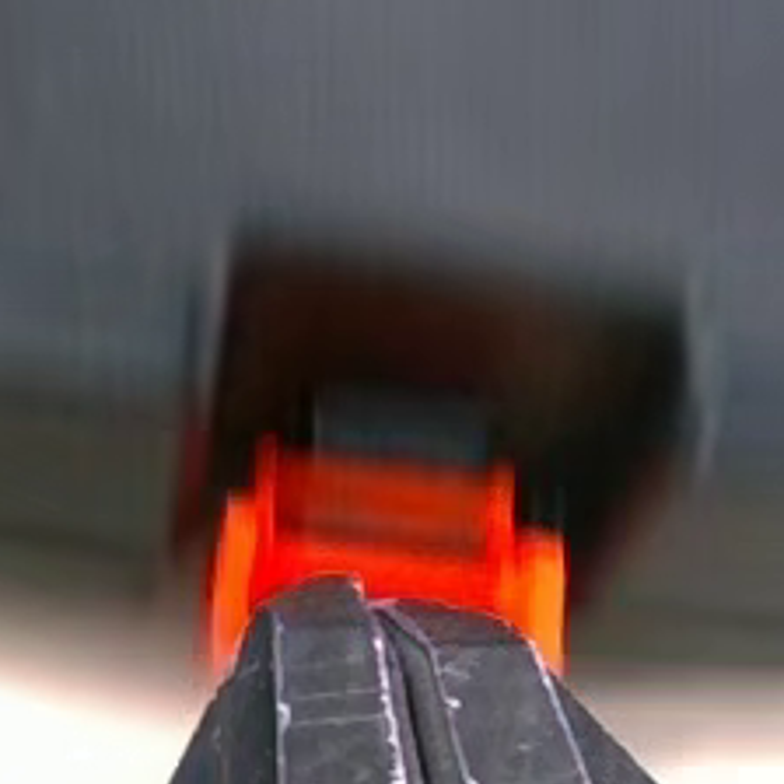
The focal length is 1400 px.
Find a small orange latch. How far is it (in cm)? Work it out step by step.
Location: (435, 537)
Edges: (215, 556), (561, 556)
Size in the image = 561 - 215 = 346 px
Real size ≈ 2.6 cm
Distance = focal length × real size / size in the image = 1400 × 2.6 / 346 = 10.5 cm
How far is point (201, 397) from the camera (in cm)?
10.4
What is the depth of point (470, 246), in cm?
10.3
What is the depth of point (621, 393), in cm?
11.0
